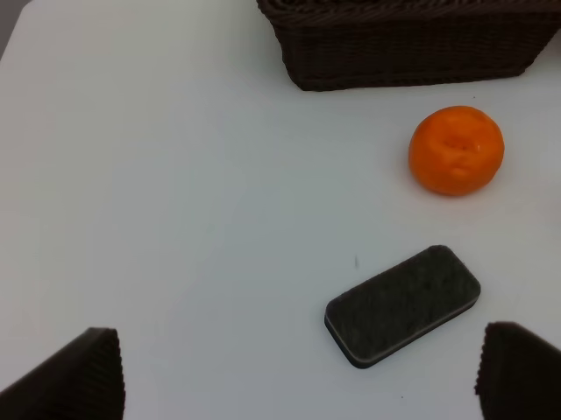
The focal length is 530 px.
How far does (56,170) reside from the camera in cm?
46.7

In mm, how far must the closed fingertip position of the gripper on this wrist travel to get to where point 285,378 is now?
256

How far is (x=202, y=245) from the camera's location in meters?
0.425

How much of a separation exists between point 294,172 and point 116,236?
15.8 cm

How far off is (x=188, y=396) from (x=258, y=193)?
0.174 m

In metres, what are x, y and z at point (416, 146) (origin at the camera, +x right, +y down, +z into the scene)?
(0.108, -0.055, 0.437)

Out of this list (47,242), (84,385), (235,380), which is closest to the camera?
(84,385)

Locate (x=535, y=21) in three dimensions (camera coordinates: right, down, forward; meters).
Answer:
(0.215, -0.166, 0.462)

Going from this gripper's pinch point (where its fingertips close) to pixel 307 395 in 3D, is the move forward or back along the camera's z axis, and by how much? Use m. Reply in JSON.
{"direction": "forward", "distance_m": 0.236}

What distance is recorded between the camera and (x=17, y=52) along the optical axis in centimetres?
55.1

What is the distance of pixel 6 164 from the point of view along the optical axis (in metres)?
0.470

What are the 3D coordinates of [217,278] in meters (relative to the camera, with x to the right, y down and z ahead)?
(-0.052, 0.050, 0.409)

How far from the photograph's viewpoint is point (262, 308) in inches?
15.54

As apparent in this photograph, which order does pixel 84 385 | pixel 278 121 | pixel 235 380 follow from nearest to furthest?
pixel 84 385 < pixel 235 380 < pixel 278 121

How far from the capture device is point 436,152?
1.387ft

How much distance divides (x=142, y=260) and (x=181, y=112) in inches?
6.33

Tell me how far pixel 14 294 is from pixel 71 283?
0.041m

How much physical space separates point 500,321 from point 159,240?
0.873 ft

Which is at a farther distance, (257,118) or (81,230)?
(257,118)

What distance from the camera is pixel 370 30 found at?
45.3cm

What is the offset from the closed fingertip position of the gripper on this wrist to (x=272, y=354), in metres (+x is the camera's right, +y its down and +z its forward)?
(-0.013, 0.069, 0.252)

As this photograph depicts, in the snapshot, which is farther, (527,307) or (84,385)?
(527,307)

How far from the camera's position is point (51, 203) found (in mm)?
447

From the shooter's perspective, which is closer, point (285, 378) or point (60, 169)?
point (285, 378)

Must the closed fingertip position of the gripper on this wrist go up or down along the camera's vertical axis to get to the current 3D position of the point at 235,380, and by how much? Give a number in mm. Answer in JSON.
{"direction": "down", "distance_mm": 84}

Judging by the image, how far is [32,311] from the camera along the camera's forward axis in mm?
393

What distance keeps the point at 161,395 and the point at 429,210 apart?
0.254m
